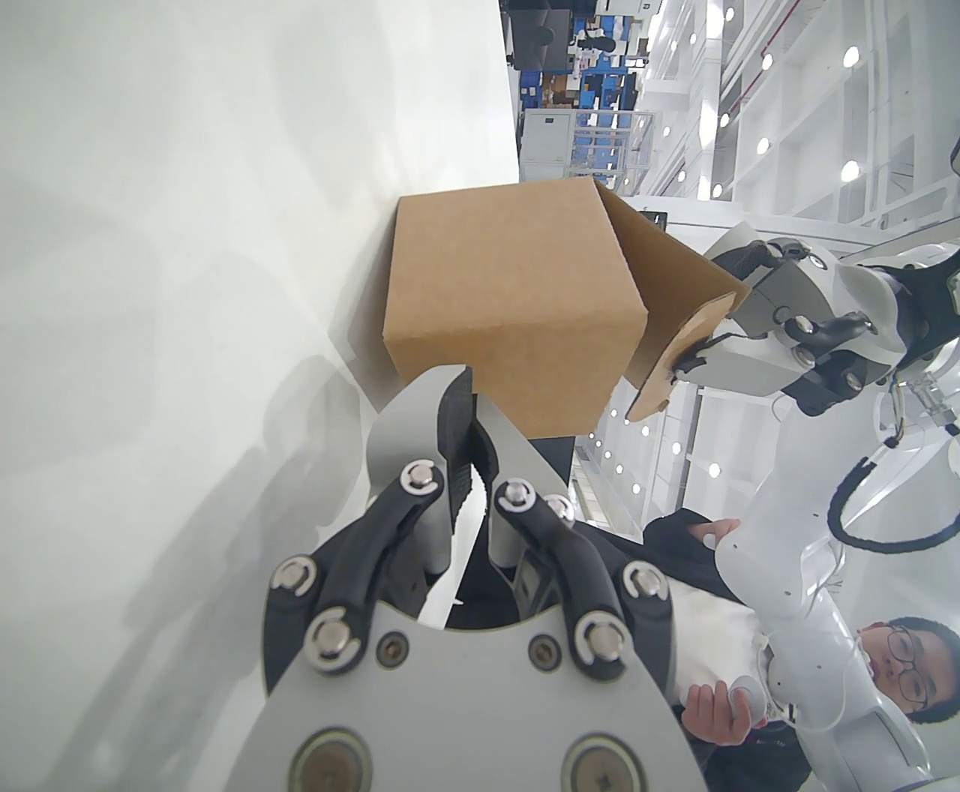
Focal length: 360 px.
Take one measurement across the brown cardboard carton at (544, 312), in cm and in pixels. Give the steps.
Physical size ≈ 13.8 cm
Edges: (398, 210), (666, 397)
Size in the image = √((666 - 398)² + (397 - 210)²) = 327 px
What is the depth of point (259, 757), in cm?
4.5
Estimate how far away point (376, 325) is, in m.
0.143
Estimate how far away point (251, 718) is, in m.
0.087
